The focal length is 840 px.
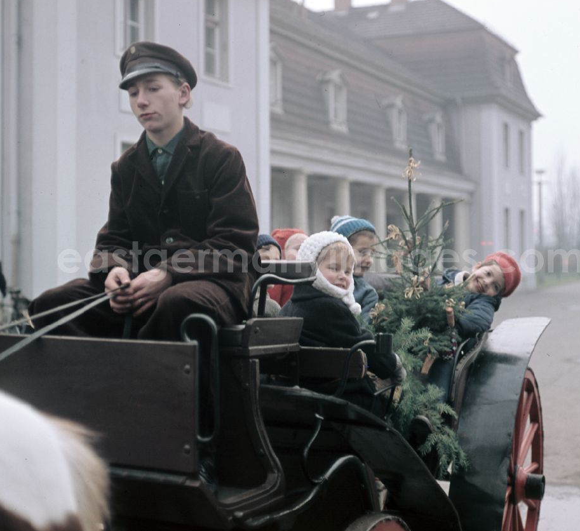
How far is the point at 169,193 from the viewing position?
2.41 metres

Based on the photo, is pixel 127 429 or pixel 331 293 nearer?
pixel 127 429

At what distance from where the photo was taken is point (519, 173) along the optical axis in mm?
26271

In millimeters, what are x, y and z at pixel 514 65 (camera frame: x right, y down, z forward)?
(7669, -6834, 28566)

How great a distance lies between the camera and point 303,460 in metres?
2.23

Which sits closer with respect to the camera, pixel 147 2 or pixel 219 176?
pixel 219 176

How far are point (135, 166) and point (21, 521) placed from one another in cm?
130

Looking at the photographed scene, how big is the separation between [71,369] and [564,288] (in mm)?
27224

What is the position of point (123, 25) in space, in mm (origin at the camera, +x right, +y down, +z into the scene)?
(-1985, -2868, 10031)

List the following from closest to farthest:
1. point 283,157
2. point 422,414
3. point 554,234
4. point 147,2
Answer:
point 422,414, point 147,2, point 283,157, point 554,234

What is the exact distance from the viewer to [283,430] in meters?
2.53

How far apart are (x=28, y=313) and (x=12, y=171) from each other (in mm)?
7286

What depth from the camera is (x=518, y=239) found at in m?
24.6

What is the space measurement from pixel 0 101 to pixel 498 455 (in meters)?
7.93

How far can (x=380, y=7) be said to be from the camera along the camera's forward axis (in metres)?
31.4

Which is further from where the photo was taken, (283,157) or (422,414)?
(283,157)

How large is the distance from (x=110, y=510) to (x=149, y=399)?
1.30ft

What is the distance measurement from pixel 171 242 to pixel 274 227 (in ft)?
47.9

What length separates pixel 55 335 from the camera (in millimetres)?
2128

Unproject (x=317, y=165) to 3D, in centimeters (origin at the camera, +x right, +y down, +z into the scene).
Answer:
(59, -212, 1775)

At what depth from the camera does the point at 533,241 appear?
26.5 m

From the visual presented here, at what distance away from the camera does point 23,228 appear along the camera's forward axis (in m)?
9.34

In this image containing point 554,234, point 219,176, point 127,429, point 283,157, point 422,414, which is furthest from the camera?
point 554,234
